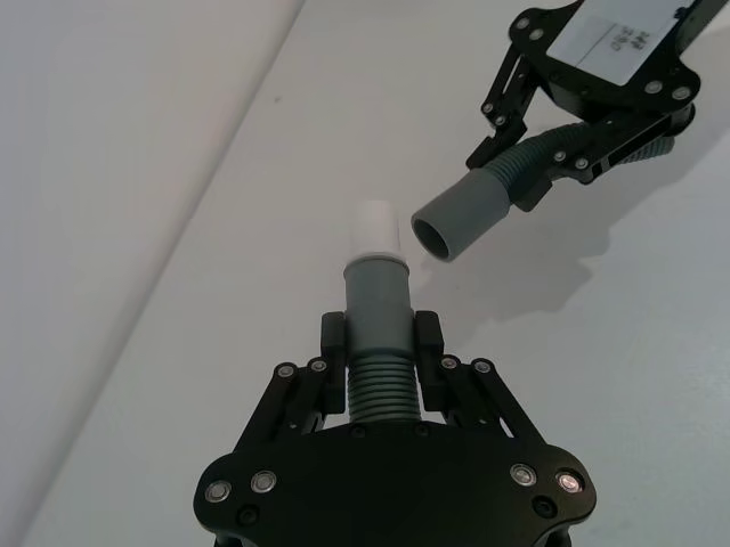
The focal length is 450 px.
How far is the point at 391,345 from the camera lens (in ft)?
0.503

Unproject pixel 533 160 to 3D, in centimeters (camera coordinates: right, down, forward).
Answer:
(6.7, -4.6, 17.7)

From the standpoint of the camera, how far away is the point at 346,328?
0.529 ft

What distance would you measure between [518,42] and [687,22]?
58mm

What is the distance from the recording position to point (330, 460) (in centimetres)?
10.5

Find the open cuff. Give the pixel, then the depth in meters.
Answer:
(461, 215), 0.174 meters

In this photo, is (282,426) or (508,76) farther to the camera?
(508,76)

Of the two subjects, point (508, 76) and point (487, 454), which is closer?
point (487, 454)

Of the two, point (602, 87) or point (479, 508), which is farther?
point (602, 87)

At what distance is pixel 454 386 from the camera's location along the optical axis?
5.49 inches

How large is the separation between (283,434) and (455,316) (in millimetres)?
154

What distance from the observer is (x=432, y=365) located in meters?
0.150

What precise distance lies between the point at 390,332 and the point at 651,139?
0.392 ft

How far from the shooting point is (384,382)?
14.9 cm

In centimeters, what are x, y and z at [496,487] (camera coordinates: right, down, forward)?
(3.0, 4.8, 10.1)

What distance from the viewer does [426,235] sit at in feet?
0.616

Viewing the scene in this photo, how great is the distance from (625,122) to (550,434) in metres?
0.142

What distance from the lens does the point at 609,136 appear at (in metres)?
0.162
